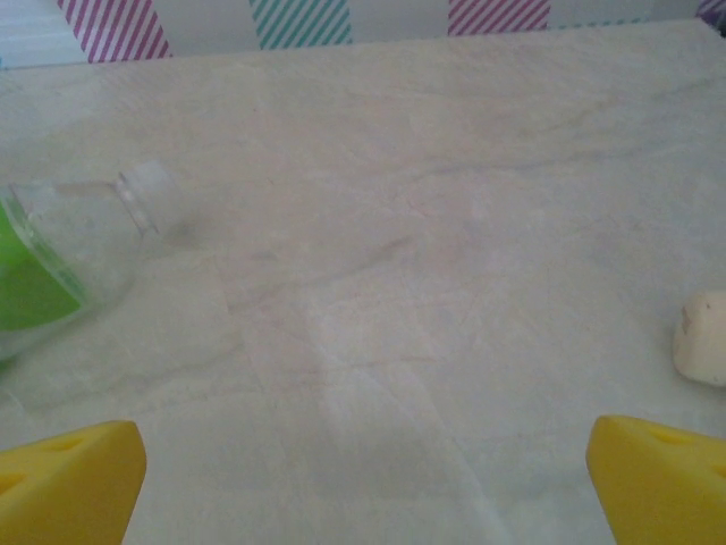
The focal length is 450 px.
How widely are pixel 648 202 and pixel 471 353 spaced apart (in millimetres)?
133

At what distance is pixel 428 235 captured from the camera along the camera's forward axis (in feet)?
0.744

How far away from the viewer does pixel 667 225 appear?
8.51 inches

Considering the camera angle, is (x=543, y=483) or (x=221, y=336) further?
(x=221, y=336)

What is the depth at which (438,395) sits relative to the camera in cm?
17.0

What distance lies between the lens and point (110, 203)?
0.205 metres

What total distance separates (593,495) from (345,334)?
10.6cm

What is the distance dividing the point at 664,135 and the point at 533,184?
0.094 m

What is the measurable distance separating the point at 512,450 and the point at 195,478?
11.2 cm

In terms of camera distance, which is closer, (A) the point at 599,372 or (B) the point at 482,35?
(A) the point at 599,372

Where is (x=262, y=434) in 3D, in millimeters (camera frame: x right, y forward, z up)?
(-36, 167, -60)

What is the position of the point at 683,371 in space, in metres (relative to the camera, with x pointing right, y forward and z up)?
(0.120, 0.162, -0.036)

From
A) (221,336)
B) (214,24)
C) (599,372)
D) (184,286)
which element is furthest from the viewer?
(214,24)

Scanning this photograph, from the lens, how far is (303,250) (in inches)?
8.96

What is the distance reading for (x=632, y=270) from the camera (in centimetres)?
20.0

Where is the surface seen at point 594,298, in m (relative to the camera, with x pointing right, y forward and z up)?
(0.103, 0.192, -0.010)

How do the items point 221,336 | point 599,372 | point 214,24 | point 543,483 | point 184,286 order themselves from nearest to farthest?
point 543,483 → point 599,372 → point 221,336 → point 184,286 → point 214,24

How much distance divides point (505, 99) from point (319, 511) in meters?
0.279

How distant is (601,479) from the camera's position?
0.090m

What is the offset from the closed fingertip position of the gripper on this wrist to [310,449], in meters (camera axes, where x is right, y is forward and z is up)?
(-0.019, 0.068, -0.028)

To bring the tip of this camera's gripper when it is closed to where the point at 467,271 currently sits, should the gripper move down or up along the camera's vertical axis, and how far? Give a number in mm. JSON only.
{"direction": "up", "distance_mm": 36}

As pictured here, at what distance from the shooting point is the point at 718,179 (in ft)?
0.766

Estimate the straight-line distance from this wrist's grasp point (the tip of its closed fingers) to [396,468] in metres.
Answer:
0.070

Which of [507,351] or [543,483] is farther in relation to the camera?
[507,351]

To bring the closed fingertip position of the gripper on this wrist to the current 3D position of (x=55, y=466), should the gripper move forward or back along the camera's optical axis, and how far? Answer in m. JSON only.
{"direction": "back", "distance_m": 0.022}

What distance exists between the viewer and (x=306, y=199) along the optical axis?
25.5cm

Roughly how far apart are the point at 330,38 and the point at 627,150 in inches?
11.05
